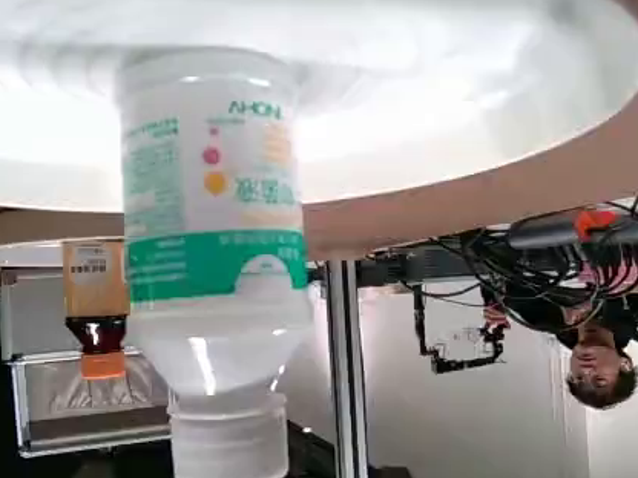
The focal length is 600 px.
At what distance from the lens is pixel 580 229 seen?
0.591 m

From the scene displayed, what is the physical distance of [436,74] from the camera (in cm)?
15.2

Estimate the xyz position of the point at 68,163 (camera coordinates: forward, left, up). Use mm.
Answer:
(190, 81, 24)

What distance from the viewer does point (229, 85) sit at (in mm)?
138

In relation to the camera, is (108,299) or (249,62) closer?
(249,62)

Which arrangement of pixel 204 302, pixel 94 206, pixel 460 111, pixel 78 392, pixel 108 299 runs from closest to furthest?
pixel 204 302
pixel 460 111
pixel 94 206
pixel 108 299
pixel 78 392

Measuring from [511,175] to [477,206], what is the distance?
12.8cm

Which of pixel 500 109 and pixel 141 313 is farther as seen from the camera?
pixel 500 109

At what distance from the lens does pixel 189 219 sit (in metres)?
0.135

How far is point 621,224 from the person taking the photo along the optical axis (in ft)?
1.978

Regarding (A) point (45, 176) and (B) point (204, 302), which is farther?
(A) point (45, 176)

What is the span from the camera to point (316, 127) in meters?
0.194

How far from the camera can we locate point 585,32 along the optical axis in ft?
0.383

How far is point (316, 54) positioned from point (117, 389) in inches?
35.48

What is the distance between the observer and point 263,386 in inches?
5.80

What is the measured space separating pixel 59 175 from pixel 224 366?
0.099 metres

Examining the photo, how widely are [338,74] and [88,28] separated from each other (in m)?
0.062

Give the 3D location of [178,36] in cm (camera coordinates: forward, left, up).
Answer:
(12.4, 2.9, 4.1)

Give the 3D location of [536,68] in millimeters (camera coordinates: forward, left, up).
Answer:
(143, -49, 39)

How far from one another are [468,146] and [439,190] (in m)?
0.187

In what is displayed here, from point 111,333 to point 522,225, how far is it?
1.476 feet

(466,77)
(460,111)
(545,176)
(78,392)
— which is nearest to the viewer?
(466,77)

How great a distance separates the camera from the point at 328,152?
0.210 m
